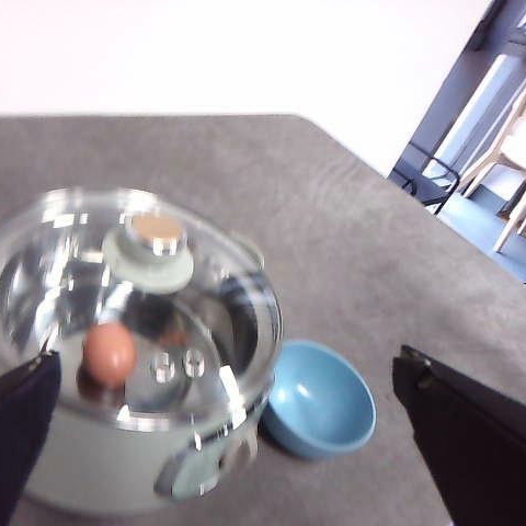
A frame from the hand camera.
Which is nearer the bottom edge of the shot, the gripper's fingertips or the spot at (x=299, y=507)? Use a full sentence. The spot at (x=299, y=507) is nearer the bottom of the shot than the gripper's fingertips.
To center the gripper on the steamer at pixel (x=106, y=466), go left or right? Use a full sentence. The lateral correction needed for the steamer at pixel (x=106, y=466) is to the left.
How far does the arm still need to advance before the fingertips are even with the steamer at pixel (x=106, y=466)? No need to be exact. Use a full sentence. Along the gripper's pointing direction, the steamer at pixel (x=106, y=466) lies ahead of the fingertips by 14 cm.
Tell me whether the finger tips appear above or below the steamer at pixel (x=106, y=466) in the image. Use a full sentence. In the image, the finger tips are above the steamer at pixel (x=106, y=466).
